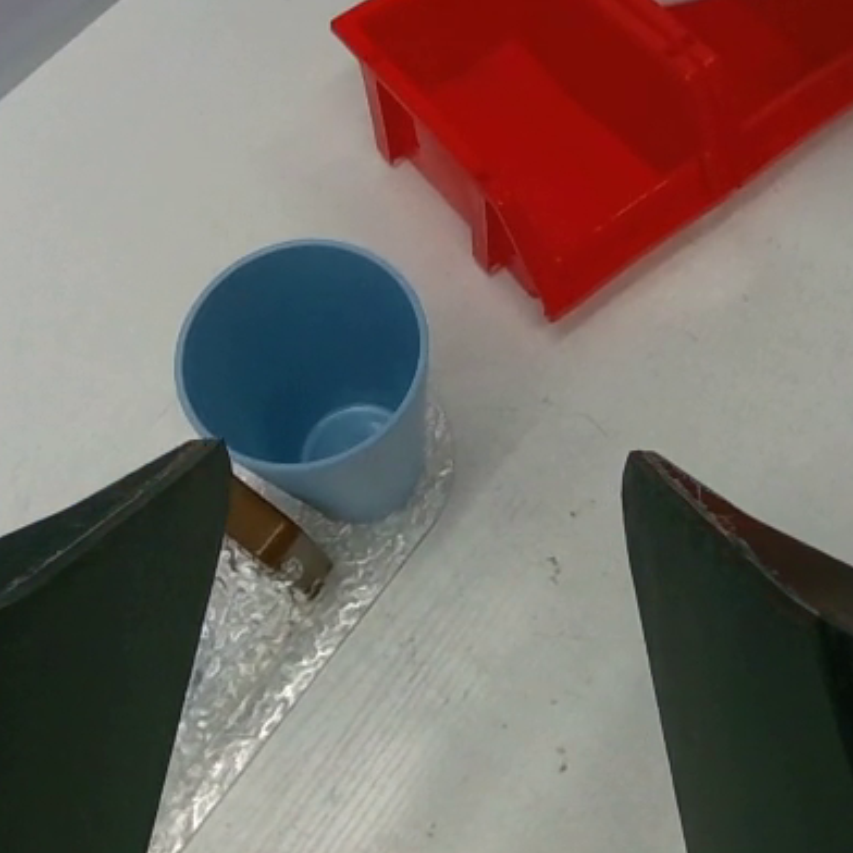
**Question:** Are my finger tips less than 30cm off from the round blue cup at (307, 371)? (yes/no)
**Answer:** Yes.

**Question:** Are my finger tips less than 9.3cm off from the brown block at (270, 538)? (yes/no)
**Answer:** No.

